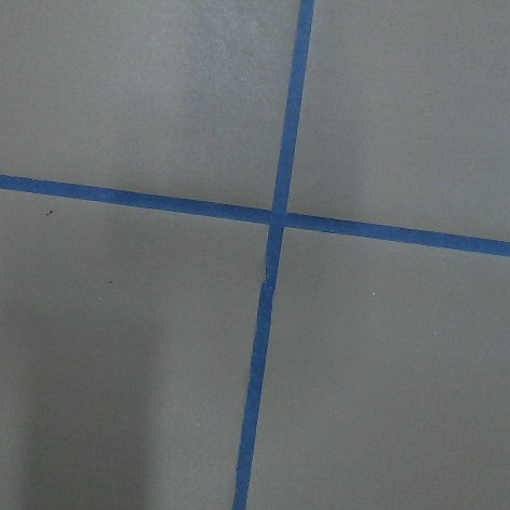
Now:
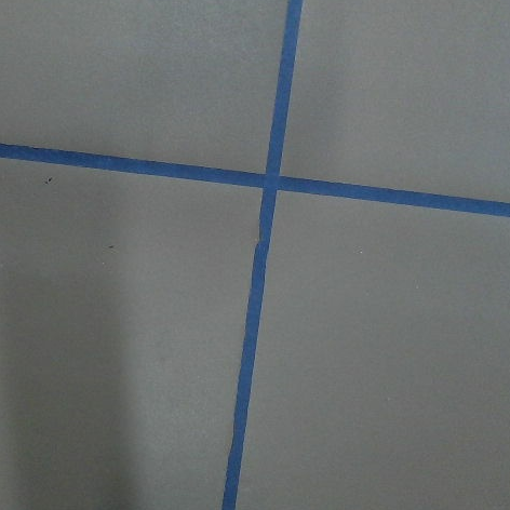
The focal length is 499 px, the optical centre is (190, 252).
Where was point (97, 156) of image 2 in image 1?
[100, 189]
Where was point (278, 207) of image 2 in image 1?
[284, 245]
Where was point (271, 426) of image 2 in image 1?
[278, 482]
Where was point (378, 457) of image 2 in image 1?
out of view
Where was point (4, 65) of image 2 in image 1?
[12, 99]
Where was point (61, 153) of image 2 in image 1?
[63, 186]
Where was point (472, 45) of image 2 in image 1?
[482, 85]
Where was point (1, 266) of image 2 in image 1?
out of view
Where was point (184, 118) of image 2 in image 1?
[189, 153]
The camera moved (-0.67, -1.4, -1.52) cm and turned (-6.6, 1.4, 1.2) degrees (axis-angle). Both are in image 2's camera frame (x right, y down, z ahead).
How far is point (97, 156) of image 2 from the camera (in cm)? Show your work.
Match in image 1: (100, 189)
Lens distortion: small
Corrected for the turn = (100, 189) rotated by (6.6, -1.4, -1.2) degrees = (83, 131)
Parallax in y = 131 - 156 = -25 px
Pixels from centre = 131 - 252 = -121 px
Depth = (focal length * move down - pixels from centre * move ahead) / parallax = (499 * (-1.4) - (-121) * (-1.52)) / (-25) = (-698.6 - 183.92) / (-25) = -882.52 / (-25) = 35.3 cm
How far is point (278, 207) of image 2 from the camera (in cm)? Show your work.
Match in image 1: (284, 245)
Lens distortion: small
Corrected for the turn = (284, 245) rotated by (6.6, -1.4, -1.2) degrees = (271, 185)
Parallax in y = 185 - 207 = -22 px
Pixels from centre = 185 - 252 = -67 px
Depth = (focal length * move down - pixels from centre * move ahead) / parallax = (499 * (-1.4) - (-67) * (-1.52)) / (-22) = (-698.6 - 101.84) / (-22) = -800.44 / (-22) = 36.4 cm
